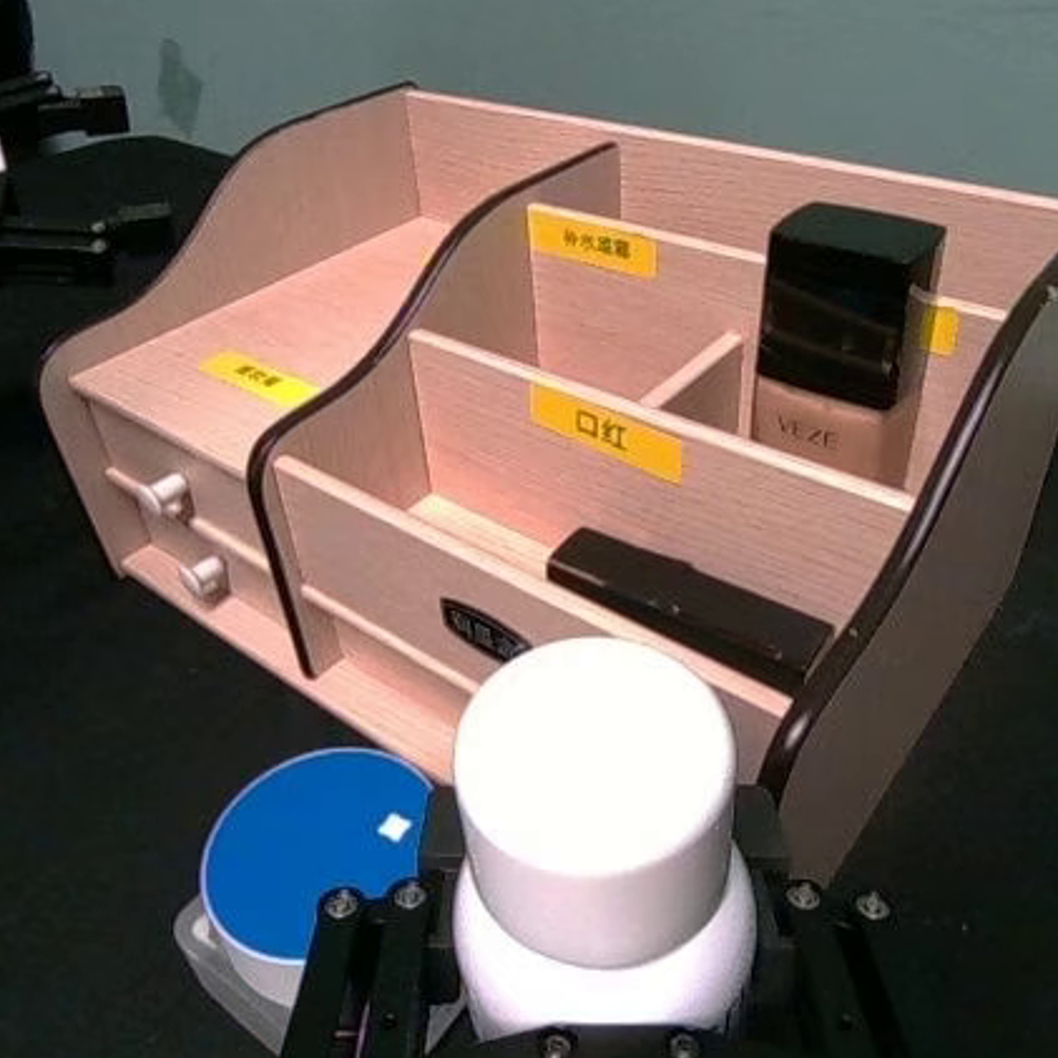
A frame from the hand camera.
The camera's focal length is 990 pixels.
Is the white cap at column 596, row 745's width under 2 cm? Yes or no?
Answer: No.
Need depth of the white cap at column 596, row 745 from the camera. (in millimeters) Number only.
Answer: 123
